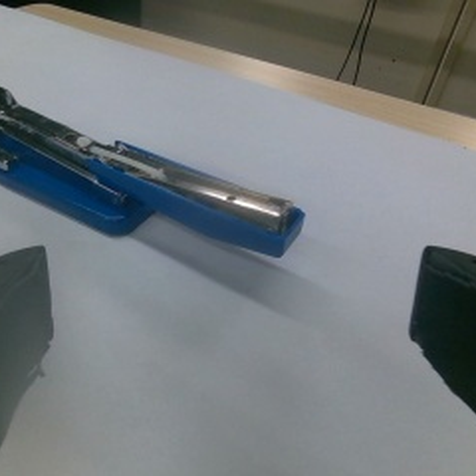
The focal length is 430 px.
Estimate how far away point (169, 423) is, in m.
0.16
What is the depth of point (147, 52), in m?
0.42
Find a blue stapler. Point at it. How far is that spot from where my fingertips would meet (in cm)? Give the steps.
Where the fingertips would meet: at (225, 262), depth ≈ 11.2 cm
Blue stapler: at (106, 183), depth ≈ 22.8 cm
Forward = object depth - fingertip depth = 22.8 - 11.2 = 11.6 cm
Right of the fingertips ≈ -5.4 cm
Down from the fingertips ≈ -3.5 cm
Straight-line distance = sqrt(forward^2 + right^2 + down^2) = sqrt(11.6^2 + (-5.4)^2 + (-3.5)^2) = 13.3 cm
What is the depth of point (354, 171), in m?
0.28
